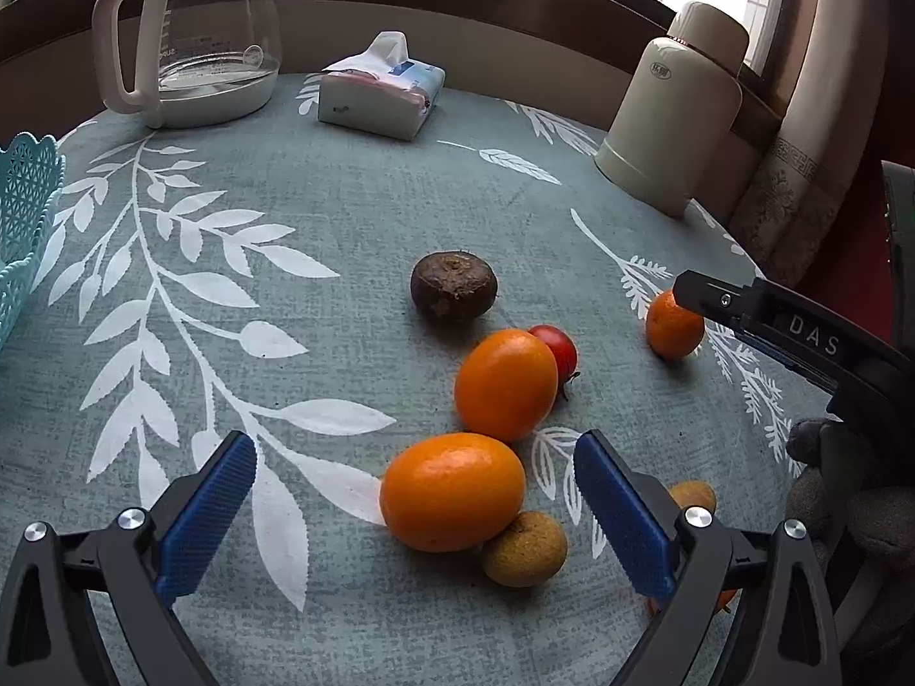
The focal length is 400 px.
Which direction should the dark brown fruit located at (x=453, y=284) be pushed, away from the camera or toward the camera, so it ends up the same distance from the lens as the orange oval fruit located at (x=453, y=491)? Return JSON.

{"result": "toward the camera"}

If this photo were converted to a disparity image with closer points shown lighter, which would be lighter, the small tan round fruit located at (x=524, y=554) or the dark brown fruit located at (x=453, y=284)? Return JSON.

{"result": "the small tan round fruit"}

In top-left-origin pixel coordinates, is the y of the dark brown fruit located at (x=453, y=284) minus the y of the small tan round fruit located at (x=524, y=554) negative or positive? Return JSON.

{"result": "negative"}

